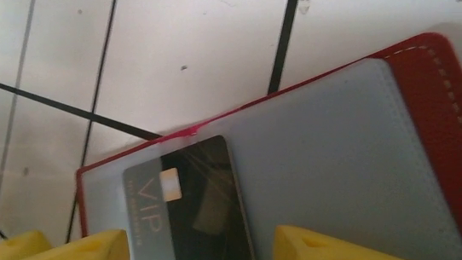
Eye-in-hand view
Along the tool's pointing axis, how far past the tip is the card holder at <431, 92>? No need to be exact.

About 7 millimeters

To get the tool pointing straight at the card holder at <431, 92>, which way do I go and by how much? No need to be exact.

56 millimeters right, 43 millimeters up

